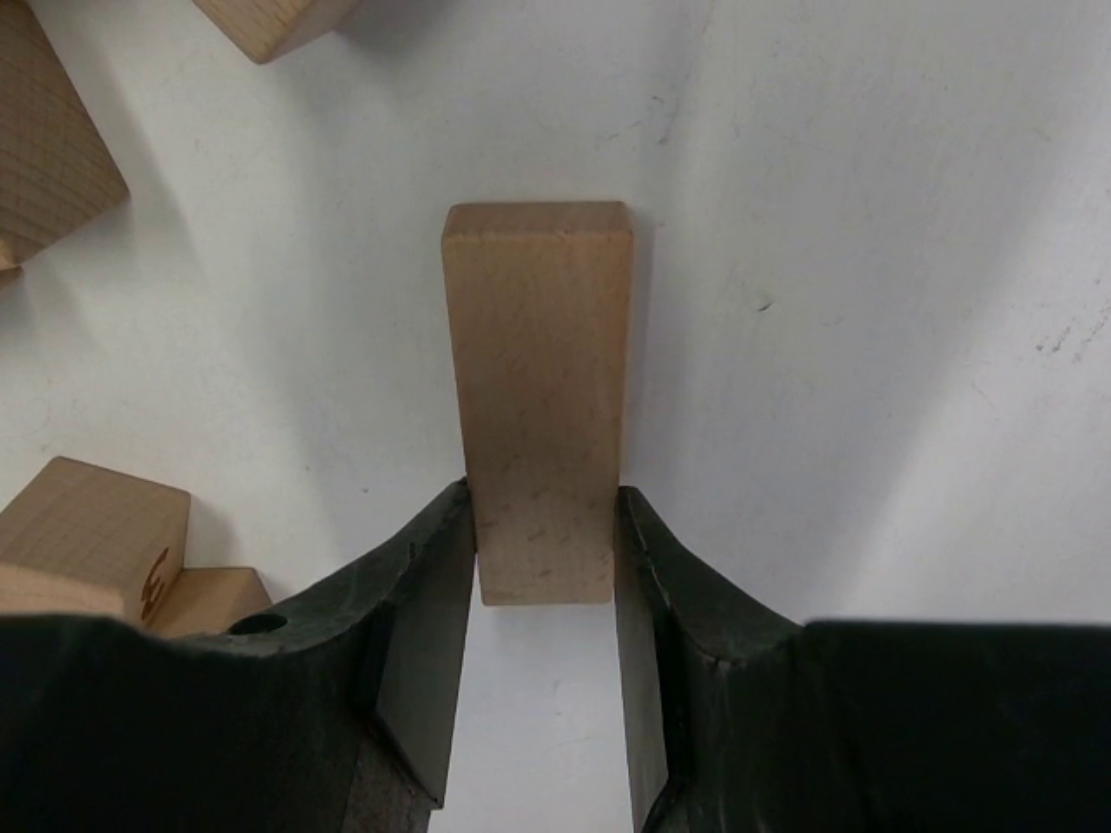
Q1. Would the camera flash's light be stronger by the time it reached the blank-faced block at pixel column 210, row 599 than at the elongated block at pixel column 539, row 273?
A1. no

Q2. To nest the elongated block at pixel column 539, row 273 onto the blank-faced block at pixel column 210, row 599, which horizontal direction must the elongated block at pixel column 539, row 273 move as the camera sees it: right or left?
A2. left

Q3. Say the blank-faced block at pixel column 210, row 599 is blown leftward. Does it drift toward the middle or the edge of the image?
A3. the edge

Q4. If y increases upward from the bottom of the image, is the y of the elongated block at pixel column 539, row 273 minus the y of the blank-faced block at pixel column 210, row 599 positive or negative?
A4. positive

